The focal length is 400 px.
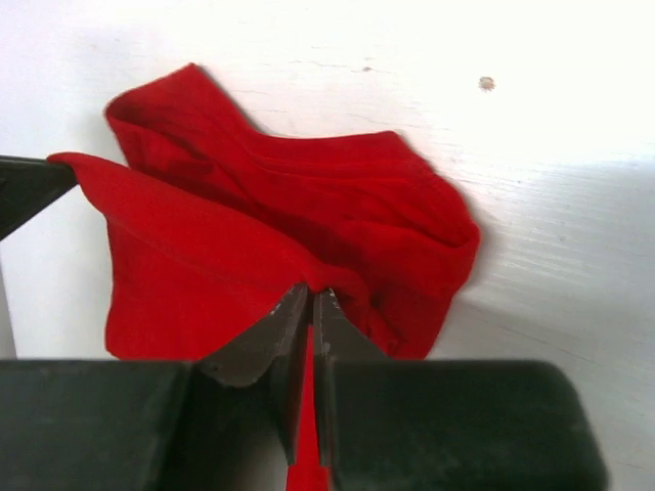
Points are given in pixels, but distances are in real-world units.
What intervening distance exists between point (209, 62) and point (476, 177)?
0.597 ft

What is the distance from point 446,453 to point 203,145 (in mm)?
242

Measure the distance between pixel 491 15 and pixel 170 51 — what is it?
8.42 inches

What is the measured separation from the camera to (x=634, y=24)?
0.125 metres

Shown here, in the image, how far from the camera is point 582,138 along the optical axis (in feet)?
0.455

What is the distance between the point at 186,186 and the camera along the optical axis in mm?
249

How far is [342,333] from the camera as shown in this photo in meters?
0.098

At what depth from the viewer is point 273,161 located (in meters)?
0.214

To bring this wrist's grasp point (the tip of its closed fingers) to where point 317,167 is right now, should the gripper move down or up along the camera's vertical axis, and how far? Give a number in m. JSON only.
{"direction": "up", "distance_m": 0.059}

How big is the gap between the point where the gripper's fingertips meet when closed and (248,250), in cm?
5.6

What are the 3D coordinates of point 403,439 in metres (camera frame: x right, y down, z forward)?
(0.007, 0.016, 0.035)

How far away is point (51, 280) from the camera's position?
1.701ft

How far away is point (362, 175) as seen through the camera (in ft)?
0.620

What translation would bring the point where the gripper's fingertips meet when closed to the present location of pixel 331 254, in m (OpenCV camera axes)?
(0.008, -0.015, 0.052)

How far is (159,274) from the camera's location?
0.274 metres

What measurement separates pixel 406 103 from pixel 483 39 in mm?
38

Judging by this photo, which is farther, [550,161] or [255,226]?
[255,226]

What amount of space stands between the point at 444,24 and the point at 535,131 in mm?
57

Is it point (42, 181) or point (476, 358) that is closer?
point (476, 358)

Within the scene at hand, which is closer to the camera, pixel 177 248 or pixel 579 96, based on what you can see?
pixel 579 96

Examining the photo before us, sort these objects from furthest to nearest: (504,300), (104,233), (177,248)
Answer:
(104,233), (177,248), (504,300)

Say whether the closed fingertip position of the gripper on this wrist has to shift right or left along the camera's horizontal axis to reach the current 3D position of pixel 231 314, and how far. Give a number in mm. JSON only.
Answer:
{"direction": "left", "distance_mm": 52}

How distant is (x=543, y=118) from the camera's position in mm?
145

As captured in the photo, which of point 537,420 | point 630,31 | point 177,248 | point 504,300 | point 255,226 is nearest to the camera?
point 537,420

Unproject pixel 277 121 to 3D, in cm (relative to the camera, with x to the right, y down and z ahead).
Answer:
(-2.8, -7.3, 22.4)

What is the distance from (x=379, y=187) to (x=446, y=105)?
0.045m

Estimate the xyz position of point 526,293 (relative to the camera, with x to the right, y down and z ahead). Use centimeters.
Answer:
(8.0, 1.7, 16.0)
